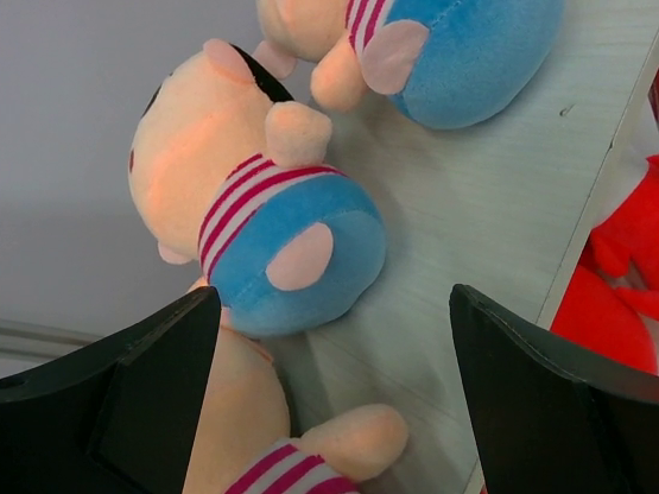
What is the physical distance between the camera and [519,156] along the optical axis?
0.206 meters

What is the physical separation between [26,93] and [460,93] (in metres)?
0.350

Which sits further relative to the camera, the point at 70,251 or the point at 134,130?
the point at 70,251

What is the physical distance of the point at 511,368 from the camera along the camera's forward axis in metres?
0.097

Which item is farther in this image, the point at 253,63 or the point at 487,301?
the point at 253,63

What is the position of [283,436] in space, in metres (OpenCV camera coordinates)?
(-0.020, 0.081, 0.198)

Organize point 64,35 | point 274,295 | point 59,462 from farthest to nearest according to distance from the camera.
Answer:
point 64,35 → point 274,295 → point 59,462

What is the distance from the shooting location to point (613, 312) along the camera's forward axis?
373 mm

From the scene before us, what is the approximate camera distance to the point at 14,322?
523 millimetres

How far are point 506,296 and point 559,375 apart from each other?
0.393 ft

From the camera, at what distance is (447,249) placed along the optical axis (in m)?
0.216

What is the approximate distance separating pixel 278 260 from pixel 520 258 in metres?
0.100

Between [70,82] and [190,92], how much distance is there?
0.696 ft

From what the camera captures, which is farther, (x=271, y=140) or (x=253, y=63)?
(x=253, y=63)

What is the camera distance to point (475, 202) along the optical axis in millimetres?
213

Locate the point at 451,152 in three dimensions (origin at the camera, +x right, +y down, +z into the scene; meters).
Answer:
(0.061, -0.047, 0.230)

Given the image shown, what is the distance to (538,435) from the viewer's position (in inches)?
3.33

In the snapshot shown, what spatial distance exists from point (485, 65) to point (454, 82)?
1.3 cm

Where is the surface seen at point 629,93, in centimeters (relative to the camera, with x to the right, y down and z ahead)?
(12.1, -6.2, 18.3)

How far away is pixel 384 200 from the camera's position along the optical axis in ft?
0.820

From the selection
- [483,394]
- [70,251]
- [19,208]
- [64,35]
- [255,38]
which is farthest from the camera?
[70,251]

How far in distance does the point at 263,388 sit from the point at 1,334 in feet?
1.491

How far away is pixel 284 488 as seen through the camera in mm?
165
